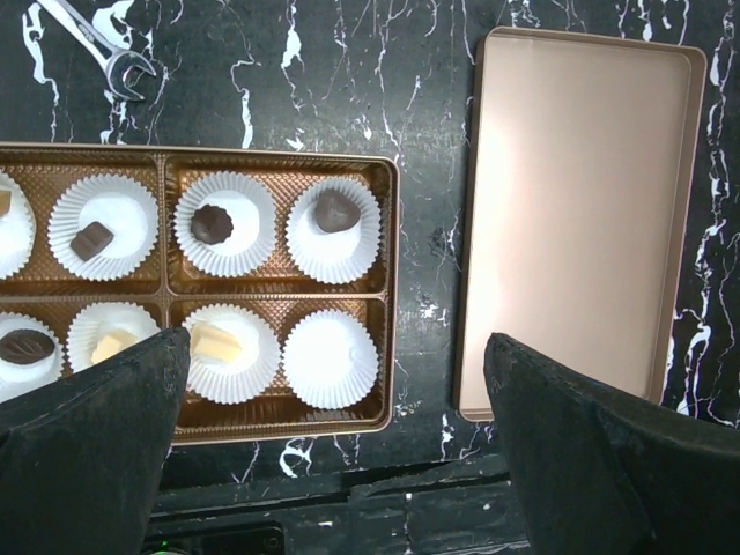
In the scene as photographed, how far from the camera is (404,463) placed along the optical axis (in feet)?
1.45

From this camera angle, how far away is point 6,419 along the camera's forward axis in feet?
0.25

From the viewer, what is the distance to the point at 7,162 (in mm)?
316

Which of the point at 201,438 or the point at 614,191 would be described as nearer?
the point at 201,438

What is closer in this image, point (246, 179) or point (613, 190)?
point (246, 179)

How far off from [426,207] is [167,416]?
1.031 ft

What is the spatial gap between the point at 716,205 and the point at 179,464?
526mm

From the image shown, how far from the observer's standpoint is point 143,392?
4.47 inches

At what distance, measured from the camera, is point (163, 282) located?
0.33 m

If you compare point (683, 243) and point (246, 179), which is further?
point (683, 243)

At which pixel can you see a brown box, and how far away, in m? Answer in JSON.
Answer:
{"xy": [387, 289], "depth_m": 0.364}

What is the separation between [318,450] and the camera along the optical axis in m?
0.42

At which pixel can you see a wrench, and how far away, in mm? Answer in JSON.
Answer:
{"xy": [98, 41], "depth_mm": 340}

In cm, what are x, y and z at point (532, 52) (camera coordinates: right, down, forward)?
(13.2, -18.3, 41.3)

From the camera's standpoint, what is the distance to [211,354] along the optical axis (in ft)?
1.18

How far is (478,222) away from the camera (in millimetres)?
423

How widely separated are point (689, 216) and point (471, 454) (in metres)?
0.29

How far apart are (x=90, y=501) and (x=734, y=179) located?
0.56 metres

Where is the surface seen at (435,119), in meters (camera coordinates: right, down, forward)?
(0.052, -0.126, 0.403)

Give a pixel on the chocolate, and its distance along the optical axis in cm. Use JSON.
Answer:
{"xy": [212, 223], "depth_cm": 35.5}
